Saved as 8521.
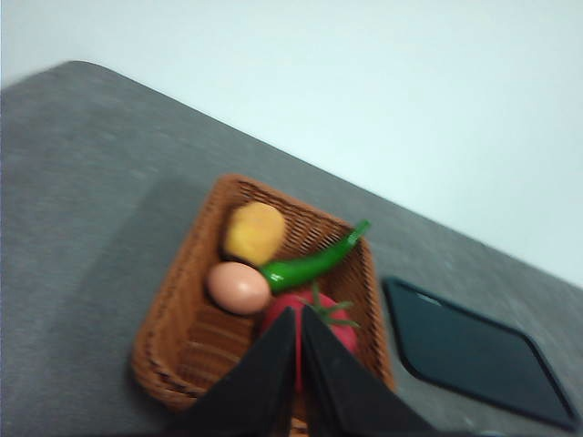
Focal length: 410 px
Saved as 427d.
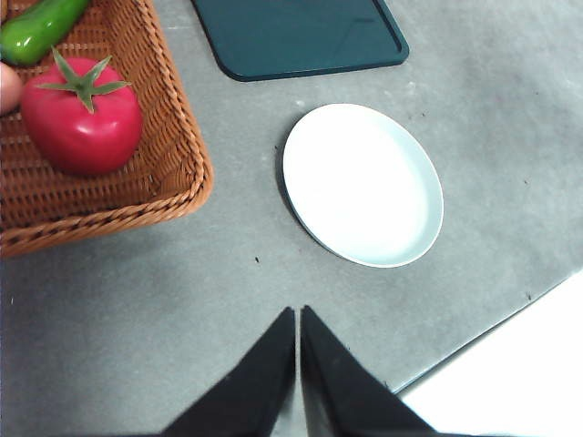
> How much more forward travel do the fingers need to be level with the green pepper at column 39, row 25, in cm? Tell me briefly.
It's 25.8 centimeters.
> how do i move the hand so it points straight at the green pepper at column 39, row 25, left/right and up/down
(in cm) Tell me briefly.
It needs 20.8 centimeters left and 10.0 centimeters up.
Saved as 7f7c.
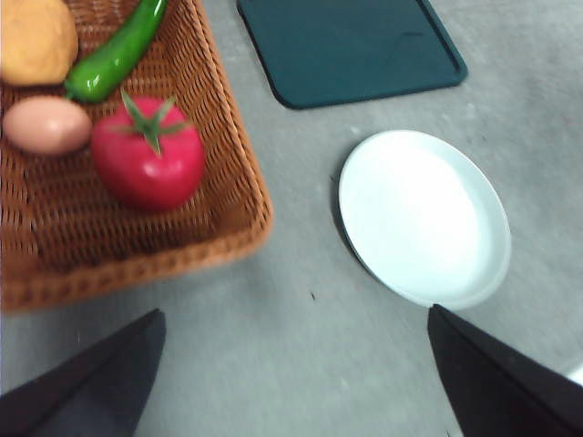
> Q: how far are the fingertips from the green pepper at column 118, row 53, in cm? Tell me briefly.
The green pepper at column 118, row 53 is 32.1 centimeters away.
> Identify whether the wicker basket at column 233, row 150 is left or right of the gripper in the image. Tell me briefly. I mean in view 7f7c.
For the wicker basket at column 233, row 150, it's left.
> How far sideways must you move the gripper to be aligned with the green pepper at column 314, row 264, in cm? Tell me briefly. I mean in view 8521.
Just about 1.7 centimeters right.
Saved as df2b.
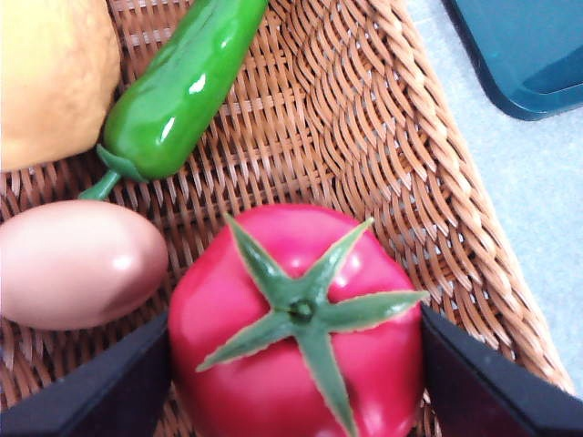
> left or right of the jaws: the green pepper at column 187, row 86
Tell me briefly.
Easy: left.
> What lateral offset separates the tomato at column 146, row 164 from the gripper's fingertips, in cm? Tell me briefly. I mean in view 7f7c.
Close to 10.2 centimeters left.
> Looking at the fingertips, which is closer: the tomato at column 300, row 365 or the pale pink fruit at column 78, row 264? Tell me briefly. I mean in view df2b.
closer: the tomato
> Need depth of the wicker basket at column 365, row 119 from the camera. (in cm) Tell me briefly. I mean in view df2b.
Roughly 16.5 centimeters.
